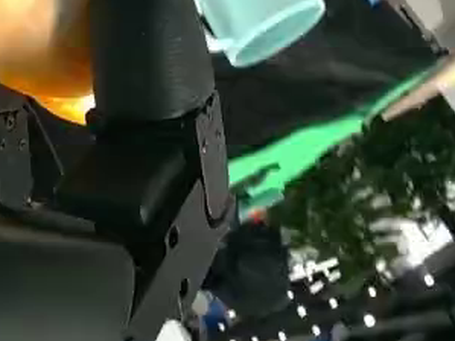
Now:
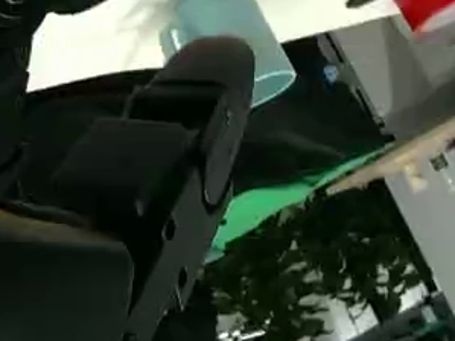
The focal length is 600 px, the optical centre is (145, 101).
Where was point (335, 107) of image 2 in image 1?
[380, 29]
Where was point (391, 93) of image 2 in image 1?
[439, 5]
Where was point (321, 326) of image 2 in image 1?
[395, 248]
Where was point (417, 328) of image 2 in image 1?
out of view
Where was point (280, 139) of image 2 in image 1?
[324, 71]
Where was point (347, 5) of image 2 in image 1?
out of view
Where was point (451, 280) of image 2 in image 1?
out of view
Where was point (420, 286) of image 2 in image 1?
out of view
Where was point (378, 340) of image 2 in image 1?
out of view
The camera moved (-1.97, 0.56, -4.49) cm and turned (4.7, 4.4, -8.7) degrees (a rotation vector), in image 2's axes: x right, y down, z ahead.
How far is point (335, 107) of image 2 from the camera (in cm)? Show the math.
In image 1: (380, 29)
Lens distortion: small
Without the rotation = (380, 29) rotated by (-4.7, -4.4, 8.7) degrees = (332, 111)
Shift in y = 111 - 107 = 4 px, too small to triangulate
Estimated depth: about 112.5 cm
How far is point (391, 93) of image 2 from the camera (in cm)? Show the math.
In image 1: (439, 5)
Lens distortion: small
Without the rotation = (439, 5) rotated by (-4.7, -4.4, 8.7) degrees = (389, 97)
Shift in y = 97 - 93 = 4 px, too small to triangulate
Estimated depth: about 196.4 cm
